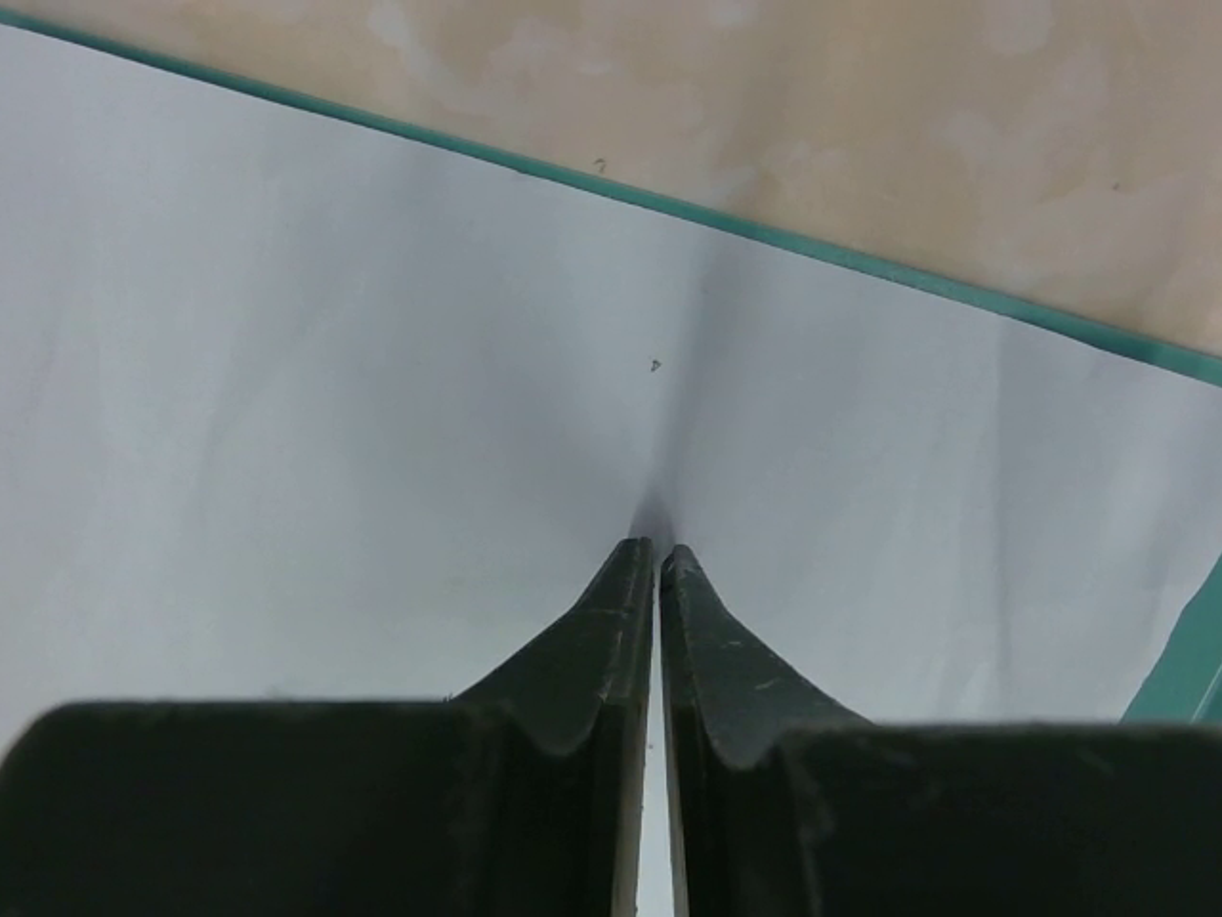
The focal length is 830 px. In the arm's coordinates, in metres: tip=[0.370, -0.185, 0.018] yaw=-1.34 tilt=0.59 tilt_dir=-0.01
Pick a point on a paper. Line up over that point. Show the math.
Paper: at (346, 371)
Going straight down, the gripper lands at: (646, 558)
Offset right in the image: about -0.050 m
Offset up in the image: about 0.036 m
Image right, in the arm's axes = (cos(yaw), sin(yaw)) = (cos(-1.34), sin(-1.34)) = (0.229, -0.973)
Image up, in the arm's axes = (-sin(yaw), cos(yaw)) = (0.973, 0.229)
Move = offset right * image right + offset up * image up = -0.050 * (0.229, -0.973) + 0.036 * (0.973, 0.229) = (0.024, 0.057) m
New position = tip + move = (0.370, -0.185) + (0.024, 0.057) = (0.394, -0.128) m
Length of the move = sqrt(0.024^2 + 0.057^2) = 0.062 m
Lined up before moving (within 0.02 m)? 0.062 >= 0.02, so no
